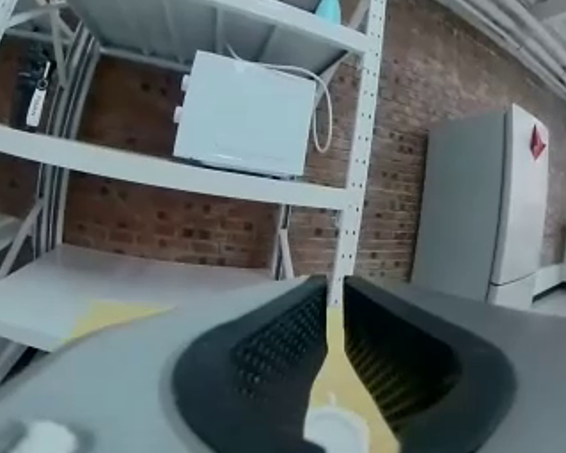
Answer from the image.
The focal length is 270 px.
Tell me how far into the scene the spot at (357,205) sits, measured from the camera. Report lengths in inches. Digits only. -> 25
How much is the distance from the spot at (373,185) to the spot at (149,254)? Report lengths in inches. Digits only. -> 45
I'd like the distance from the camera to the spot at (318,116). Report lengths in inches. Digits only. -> 49
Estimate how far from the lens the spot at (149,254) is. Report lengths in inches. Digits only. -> 46
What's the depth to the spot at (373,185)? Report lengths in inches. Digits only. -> 55
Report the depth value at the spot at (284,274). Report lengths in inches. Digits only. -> 45
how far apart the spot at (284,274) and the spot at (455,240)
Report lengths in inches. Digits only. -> 34
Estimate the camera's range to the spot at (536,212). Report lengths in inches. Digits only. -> 41
